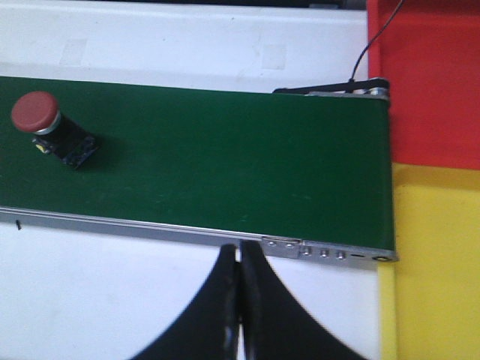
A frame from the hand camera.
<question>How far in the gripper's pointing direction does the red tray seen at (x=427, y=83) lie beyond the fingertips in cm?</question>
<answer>35.5 cm ahead.</answer>
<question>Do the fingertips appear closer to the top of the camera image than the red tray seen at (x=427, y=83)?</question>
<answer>No.</answer>
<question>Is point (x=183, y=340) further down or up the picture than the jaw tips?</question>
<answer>Point (x=183, y=340) is further down in the picture.</answer>
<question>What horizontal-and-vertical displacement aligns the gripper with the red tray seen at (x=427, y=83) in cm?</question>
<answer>22.0 cm right and 1.3 cm up should do it.</answer>
